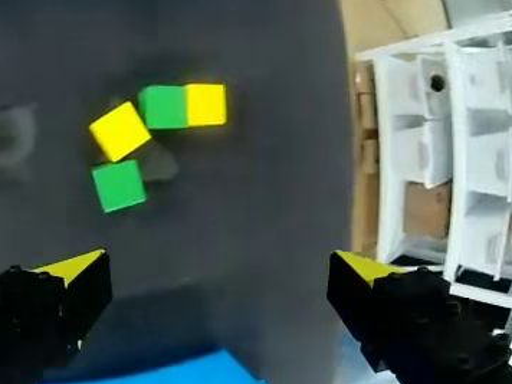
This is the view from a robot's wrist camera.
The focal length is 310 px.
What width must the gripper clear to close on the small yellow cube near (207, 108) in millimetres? 28 mm.
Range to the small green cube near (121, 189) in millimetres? 191 mm.
